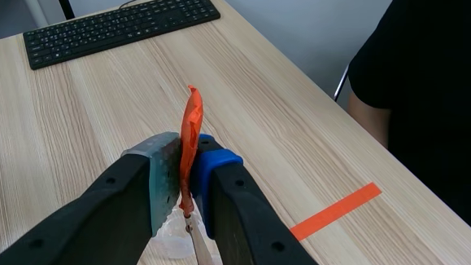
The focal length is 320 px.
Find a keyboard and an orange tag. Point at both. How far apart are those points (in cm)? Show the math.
Keyboard: pixel (79, 37), depth ≈ 67.1 cm
Orange tag: pixel (193, 115), depth ≈ 11.0 cm
Difference across the image ≈ 34.9 cm
Depth difference = 67.1 - 11.0 = 56.1 cm
Straight-line distance = √(difference across the image² + depth difference²) = √(34.9² + 56.1²) = 66.1 cm
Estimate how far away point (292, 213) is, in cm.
44.4
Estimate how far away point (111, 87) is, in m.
0.602
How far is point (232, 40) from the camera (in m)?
0.688
